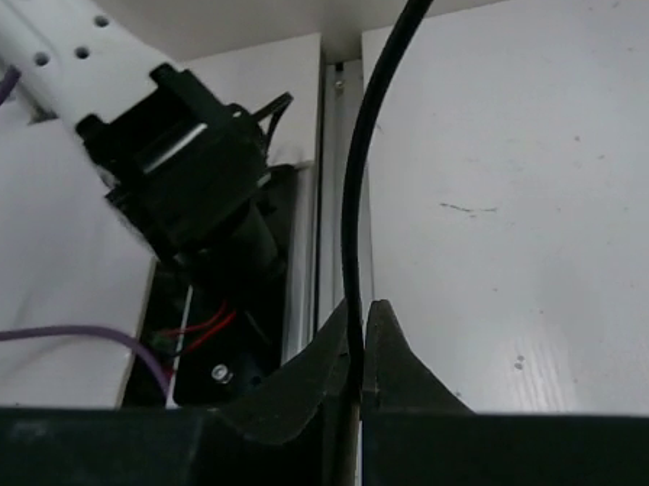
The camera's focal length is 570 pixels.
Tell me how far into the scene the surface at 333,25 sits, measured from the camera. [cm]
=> approx. 57.5 centimetres
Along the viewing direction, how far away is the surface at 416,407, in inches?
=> approx. 3.0 inches
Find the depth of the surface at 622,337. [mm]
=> approx. 305 millimetres
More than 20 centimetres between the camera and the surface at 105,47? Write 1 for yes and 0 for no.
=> 1
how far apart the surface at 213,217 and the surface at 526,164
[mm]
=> approx. 232 millimetres
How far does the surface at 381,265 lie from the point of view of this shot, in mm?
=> approx. 387 millimetres
